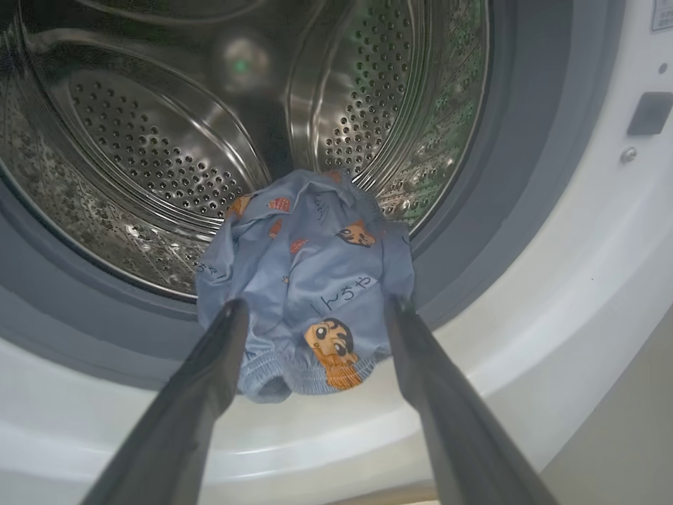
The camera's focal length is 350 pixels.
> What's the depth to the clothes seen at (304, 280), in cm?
About 22.0 cm.
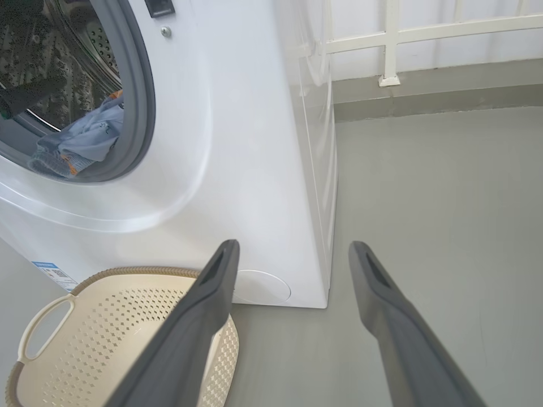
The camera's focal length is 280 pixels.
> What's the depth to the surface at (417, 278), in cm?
About 47.6 cm.
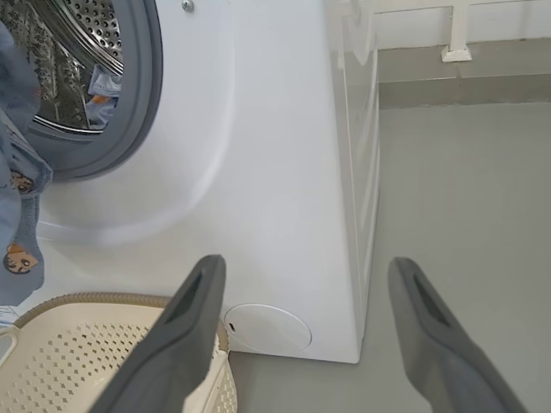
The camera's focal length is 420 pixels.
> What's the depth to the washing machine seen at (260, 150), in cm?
About 32.8 cm.
